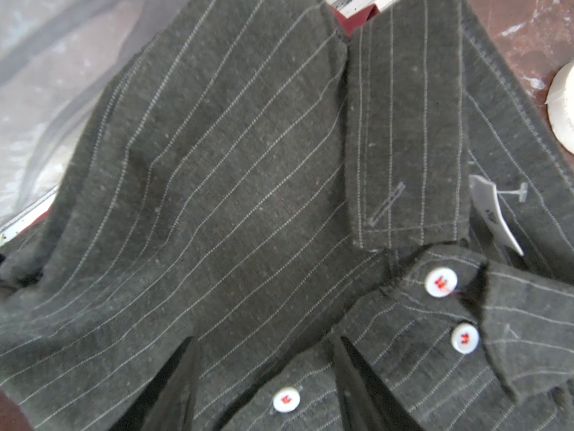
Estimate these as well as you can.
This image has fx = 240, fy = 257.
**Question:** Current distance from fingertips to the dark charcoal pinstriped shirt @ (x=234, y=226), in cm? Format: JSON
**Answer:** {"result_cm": 4.9}

